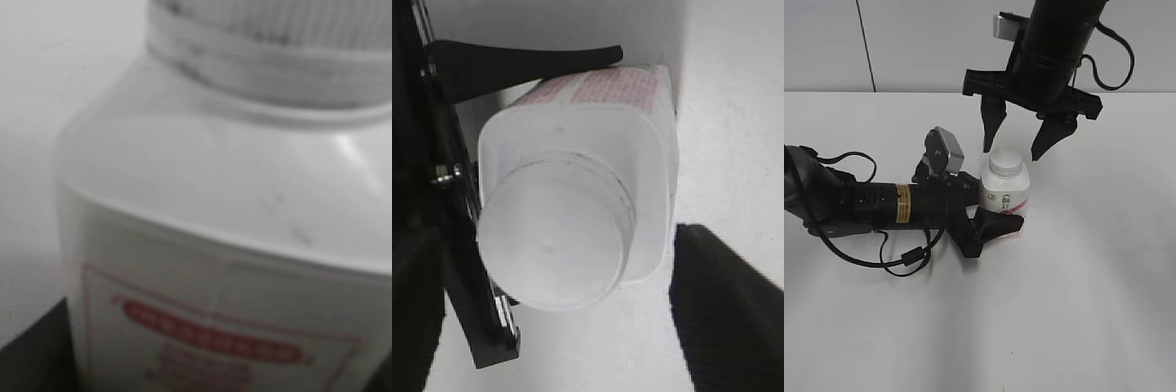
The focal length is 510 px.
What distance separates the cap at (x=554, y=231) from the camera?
127 mm.
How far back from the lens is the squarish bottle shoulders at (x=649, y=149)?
143 mm.
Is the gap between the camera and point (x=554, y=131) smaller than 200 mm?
Yes.
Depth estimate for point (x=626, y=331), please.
295 mm.
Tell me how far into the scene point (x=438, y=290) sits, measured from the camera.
117 mm.
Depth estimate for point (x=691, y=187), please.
250 mm.
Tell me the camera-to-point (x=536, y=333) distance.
308 mm.
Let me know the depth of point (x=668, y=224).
152 mm.
